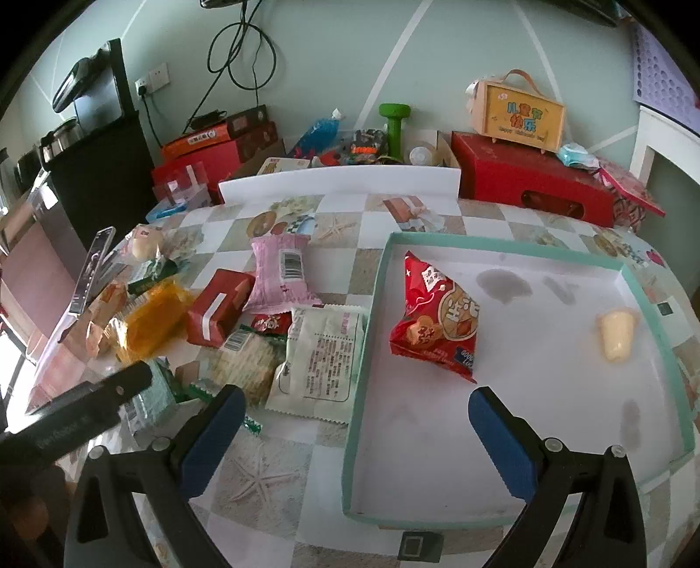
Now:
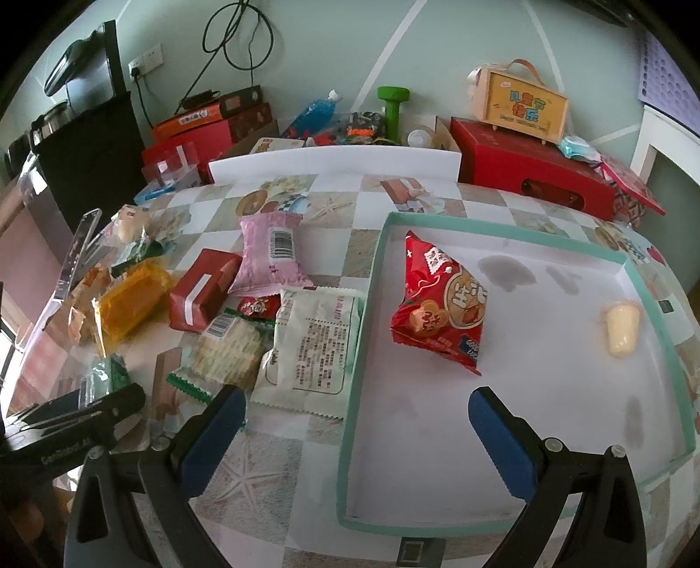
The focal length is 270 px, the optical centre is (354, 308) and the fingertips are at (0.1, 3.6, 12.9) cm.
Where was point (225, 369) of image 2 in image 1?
[242, 381]
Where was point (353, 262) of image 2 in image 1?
[359, 280]
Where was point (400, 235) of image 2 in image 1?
[400, 254]
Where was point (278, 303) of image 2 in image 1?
[289, 319]
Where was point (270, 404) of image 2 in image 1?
[283, 411]
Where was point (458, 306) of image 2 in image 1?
[451, 320]
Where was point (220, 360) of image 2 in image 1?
[236, 372]
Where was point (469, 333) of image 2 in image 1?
[463, 344]
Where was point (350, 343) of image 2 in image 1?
[355, 355]
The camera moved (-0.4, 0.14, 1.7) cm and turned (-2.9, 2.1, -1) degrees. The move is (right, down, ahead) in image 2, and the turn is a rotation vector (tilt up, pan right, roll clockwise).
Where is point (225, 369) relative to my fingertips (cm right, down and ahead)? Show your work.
Same point in image 1: (242, 381)
Lens distortion: too large to triangulate
Estimated depth ≈ 14.7 cm
Right of the camera ≈ -7.8 cm
Down from the camera ≈ 3.7 cm
Offset = (right, down, depth) - fingertips = (-7.8, 3.7, 14.7) - (0.1, 3.6, 12.9) = (-7.9, 0.1, 1.8) cm
Between the fingers? no
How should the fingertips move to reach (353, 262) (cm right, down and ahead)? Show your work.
Same point in image 1: (359, 280)
Lens distortion: small
Corrected for the turn = (359, 280) rotated by (2.9, -2.1, 1) degrees = (350, 266)
Disparity in y = 266 - 262 = 4 px, too small to triangulate
Estimated depth ≈ 23.4 cm
Right of the camera = (x - centre x) · depth / focal length = (353 - 354) · 23.4 / 270 = -0.1 cm
Down from the camera = (y - centre y) · depth / focal length = (262 - 308) · 23.4 / 270 = -4.0 cm
Offset = (right, down, depth) - fingertips = (-0.1, -4.0, 23.4) - (0.1, 3.6, 12.9) = (-0.2, -7.6, 10.5) cm
Between the fingers? no
